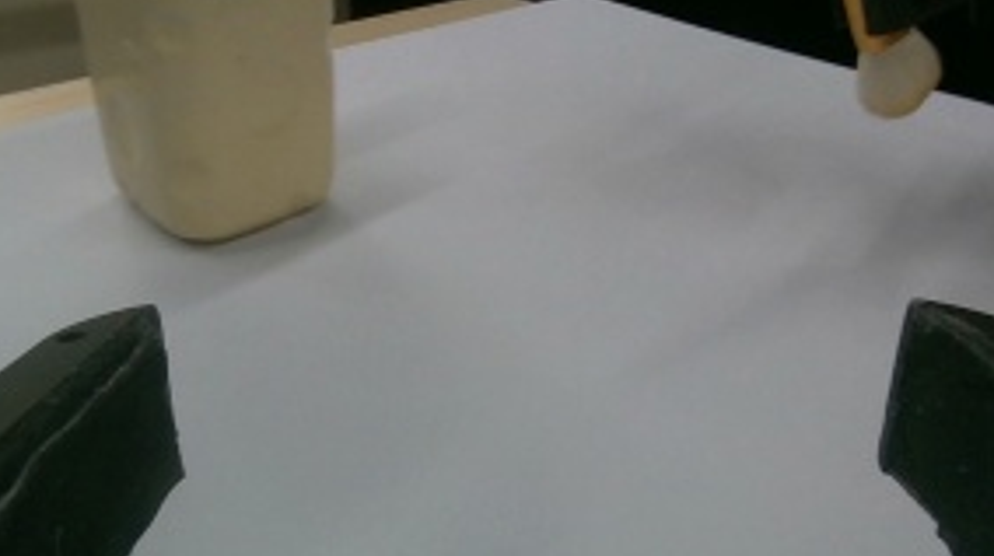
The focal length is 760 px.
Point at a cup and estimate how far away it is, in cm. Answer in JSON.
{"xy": [208, 47], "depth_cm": 27.0}
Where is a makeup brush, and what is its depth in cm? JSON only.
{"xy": [897, 82], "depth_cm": 30.1}
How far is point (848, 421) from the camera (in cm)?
26.0
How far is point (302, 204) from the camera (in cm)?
34.0
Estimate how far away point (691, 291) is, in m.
0.32
